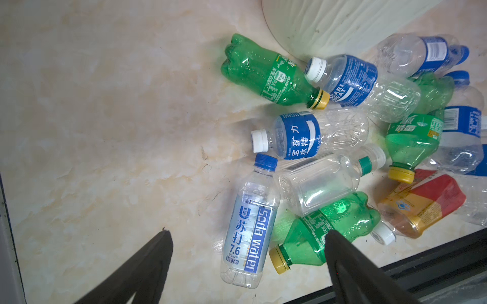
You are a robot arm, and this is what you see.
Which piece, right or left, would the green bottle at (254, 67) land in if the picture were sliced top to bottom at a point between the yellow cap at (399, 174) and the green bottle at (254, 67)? left
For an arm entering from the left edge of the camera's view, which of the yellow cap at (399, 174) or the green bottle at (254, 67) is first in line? the green bottle
